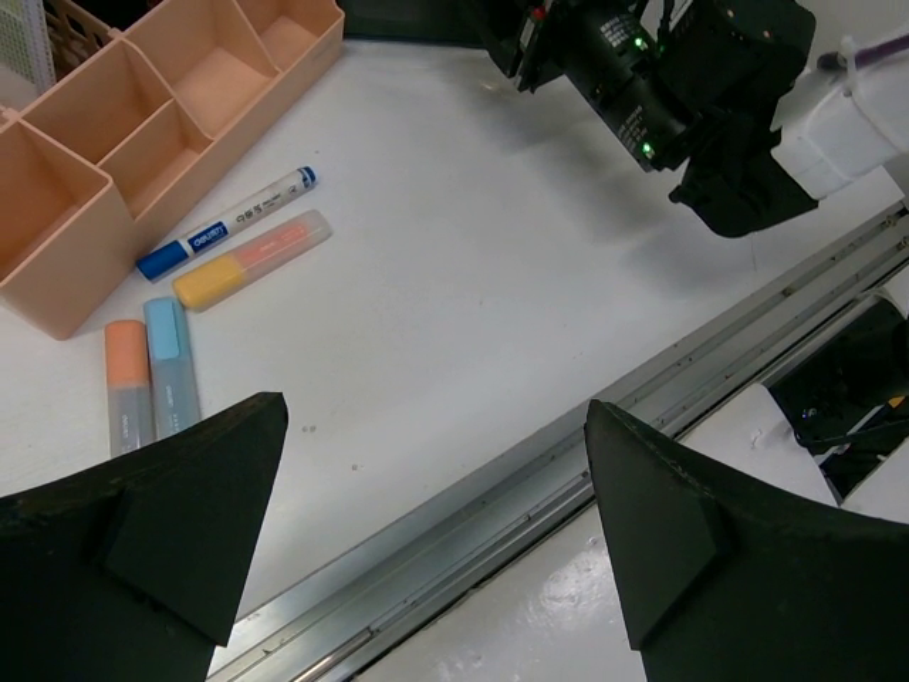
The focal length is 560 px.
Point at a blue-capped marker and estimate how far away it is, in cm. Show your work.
Position in the image: (298, 183)
Edge pixels: (142, 272), (315, 174)
Apparent span = sqrt((315 - 142)^2 + (272 - 174)^2) = 199 px
Real span ≈ 14.3 cm
Distance from the camera = focal length * real span / apparent span = 560 * 14.3 / 199 = 40.2 cm
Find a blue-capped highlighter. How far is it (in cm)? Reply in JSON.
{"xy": [175, 397], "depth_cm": 35.3}
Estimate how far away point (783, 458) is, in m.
0.47
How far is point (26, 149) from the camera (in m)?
0.32
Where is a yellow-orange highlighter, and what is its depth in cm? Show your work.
Position in the image: (263, 255)
Edge pixels: (180, 299), (327, 222)
Apparent span = sqrt((327 - 180)^2 + (299 - 222)^2) = 166 px
Real span ≈ 11.8 cm
Distance from the camera = focal length * real span / apparent span = 560 * 11.8 / 166 = 39.8 cm
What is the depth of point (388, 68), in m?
0.49
